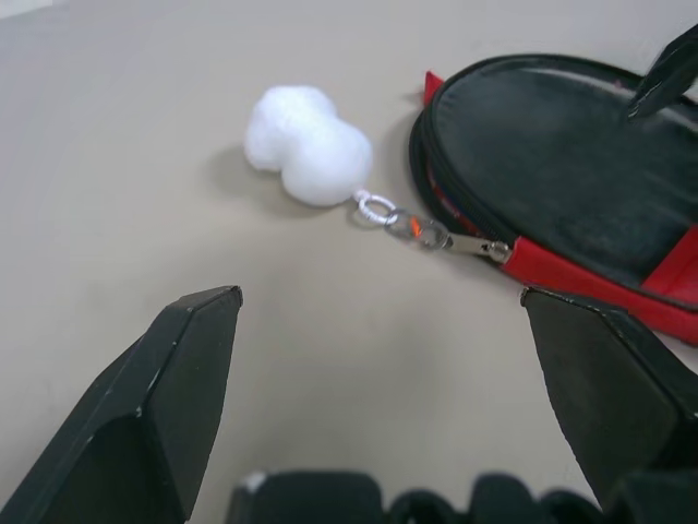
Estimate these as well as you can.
Input: how long the soft white fluffy ball charm is?
Output: 56 mm
Input: Can I get the width of the soft white fluffy ball charm?
Output: 40 mm
